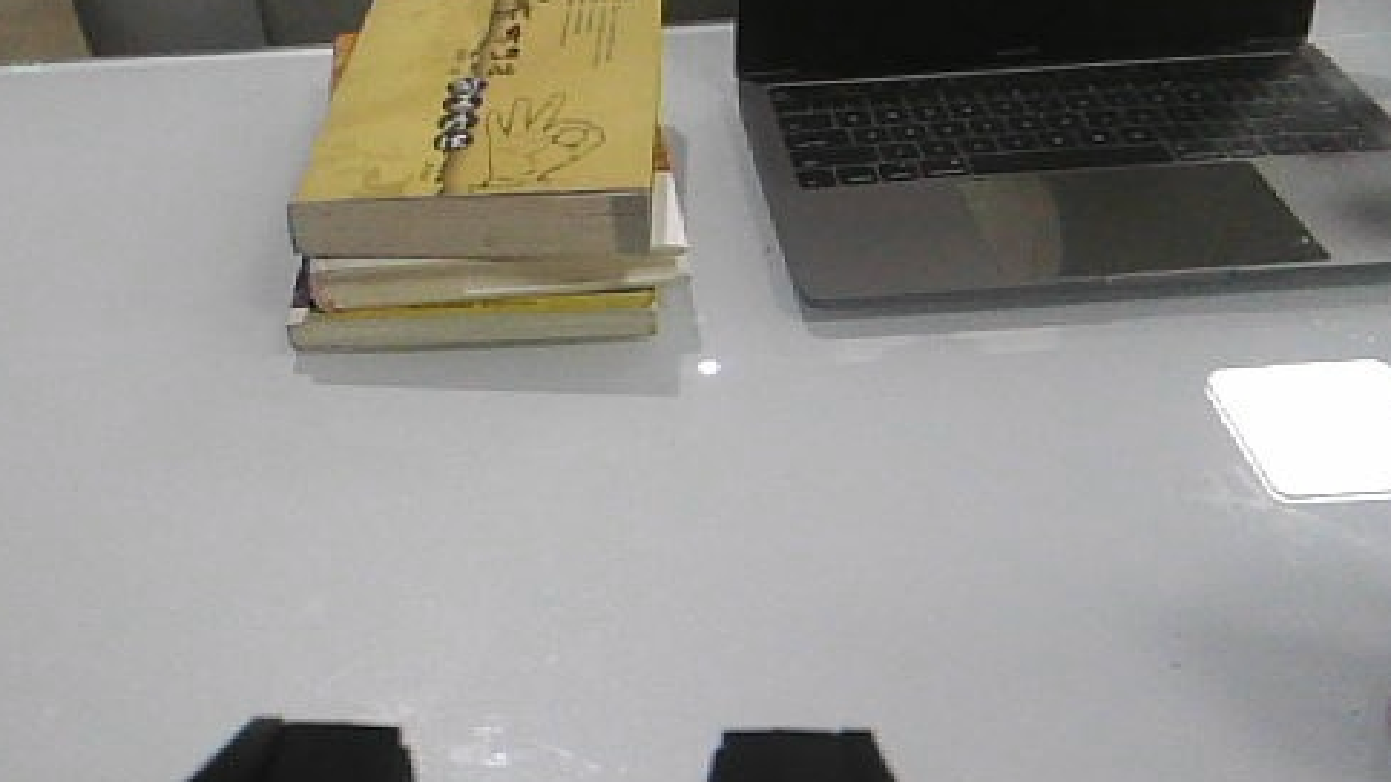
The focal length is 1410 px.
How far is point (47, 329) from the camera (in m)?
0.61
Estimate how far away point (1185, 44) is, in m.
0.74
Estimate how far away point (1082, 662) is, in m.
0.45
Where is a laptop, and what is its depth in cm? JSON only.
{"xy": [1024, 79], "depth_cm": 72.7}
